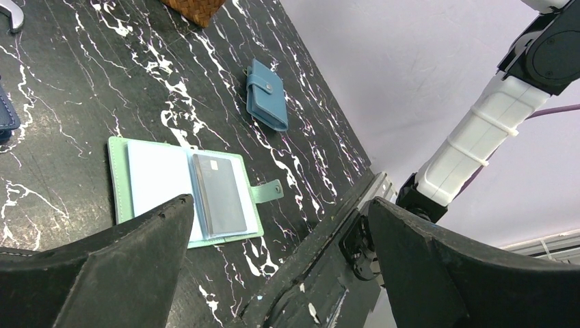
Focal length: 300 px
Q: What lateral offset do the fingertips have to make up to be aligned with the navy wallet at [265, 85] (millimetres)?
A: 28 mm to the left
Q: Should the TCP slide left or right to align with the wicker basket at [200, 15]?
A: left
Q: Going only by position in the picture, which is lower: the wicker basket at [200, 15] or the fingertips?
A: the fingertips
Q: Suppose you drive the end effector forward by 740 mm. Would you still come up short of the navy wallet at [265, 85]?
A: no
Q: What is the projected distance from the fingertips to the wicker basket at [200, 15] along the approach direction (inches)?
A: 13.6 in
